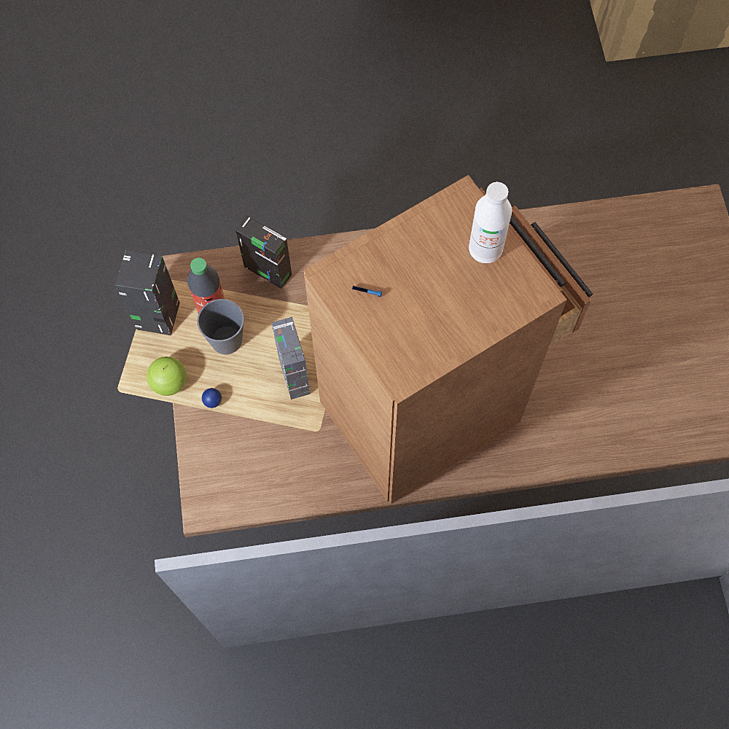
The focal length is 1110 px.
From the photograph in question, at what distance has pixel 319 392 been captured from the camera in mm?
2158

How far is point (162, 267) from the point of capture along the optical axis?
6.937 ft

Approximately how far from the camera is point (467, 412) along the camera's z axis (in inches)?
74.50

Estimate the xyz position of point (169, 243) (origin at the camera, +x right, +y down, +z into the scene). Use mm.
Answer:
(-532, -329, 3038)

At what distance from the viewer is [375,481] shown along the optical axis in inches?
84.18

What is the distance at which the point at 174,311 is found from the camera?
2.263m

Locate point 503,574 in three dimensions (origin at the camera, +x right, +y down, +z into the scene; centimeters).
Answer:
(28.2, 42.8, 226.3)

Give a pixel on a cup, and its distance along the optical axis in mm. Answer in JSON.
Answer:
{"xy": [221, 325], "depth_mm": 2265}

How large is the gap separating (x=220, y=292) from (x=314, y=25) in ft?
4.632

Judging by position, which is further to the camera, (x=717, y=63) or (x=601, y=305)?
(x=717, y=63)

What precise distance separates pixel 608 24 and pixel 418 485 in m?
1.700

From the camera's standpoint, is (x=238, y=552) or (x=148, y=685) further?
(x=148, y=685)

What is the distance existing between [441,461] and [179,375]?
537mm

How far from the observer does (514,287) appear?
66.07 inches

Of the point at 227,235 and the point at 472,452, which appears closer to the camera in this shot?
the point at 472,452

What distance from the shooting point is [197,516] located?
83.77 inches

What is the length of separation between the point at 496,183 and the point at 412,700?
1466mm

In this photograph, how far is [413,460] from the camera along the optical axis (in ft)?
6.397
